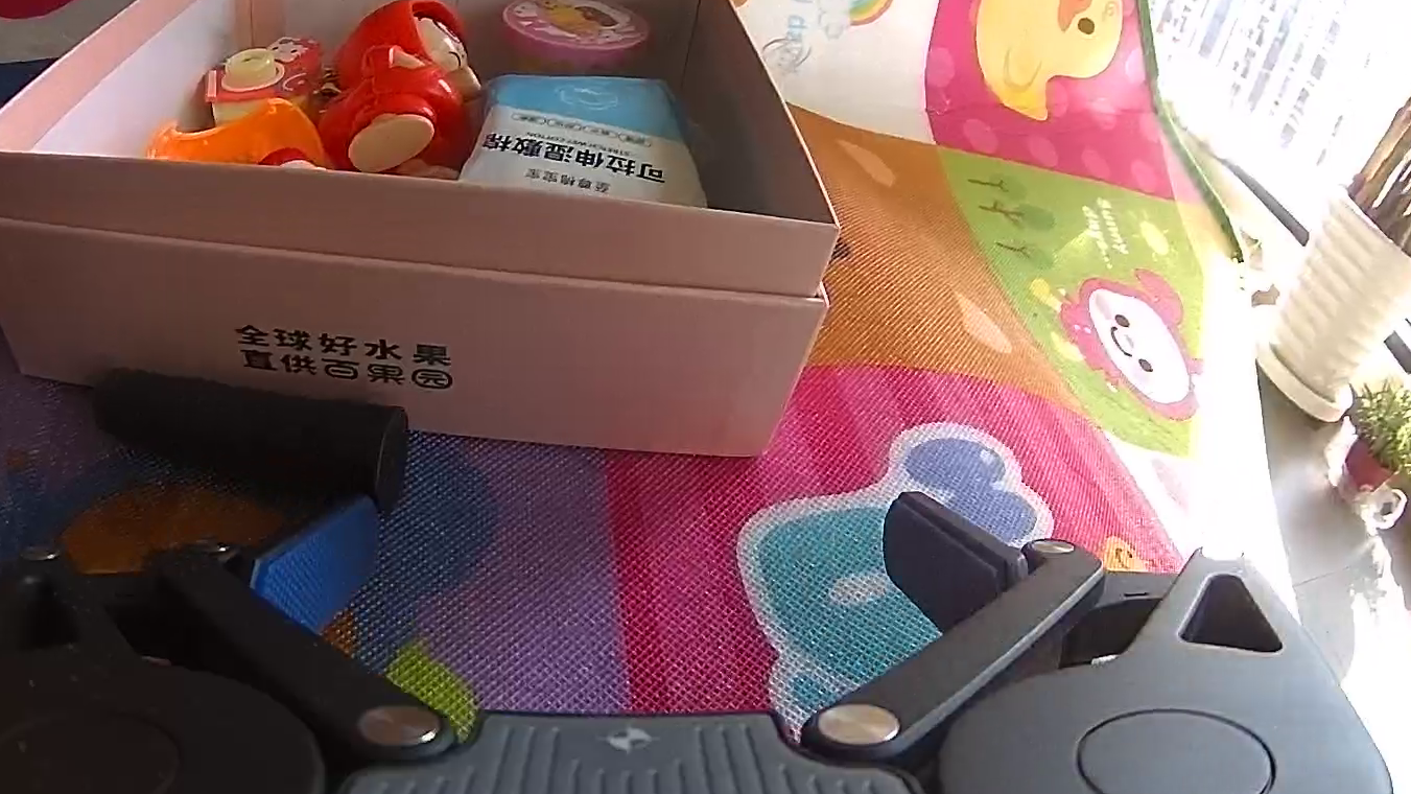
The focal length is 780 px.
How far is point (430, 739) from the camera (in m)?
0.053
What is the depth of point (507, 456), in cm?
18.2
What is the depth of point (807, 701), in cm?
14.3
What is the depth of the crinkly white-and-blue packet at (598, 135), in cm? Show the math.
Real size ≈ 5.7 cm
Endpoints: (482, 124), (686, 144)
Size in pixels = √((686 - 482)² + (144 - 124)²) = 205 px
Distance from the camera = focal length × real size / size in pixels = 780 × 5.7 / 205 = 21.7 cm
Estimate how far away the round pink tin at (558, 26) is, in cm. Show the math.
Real size ≈ 5.4 cm
Endpoints: (501, 18), (646, 40)
Size in pixels = √((646 - 501)² + (40 - 18)²) = 147 px
Distance from the camera = focal length × real size / size in pixels = 780 × 5.4 / 147 = 28.7 cm
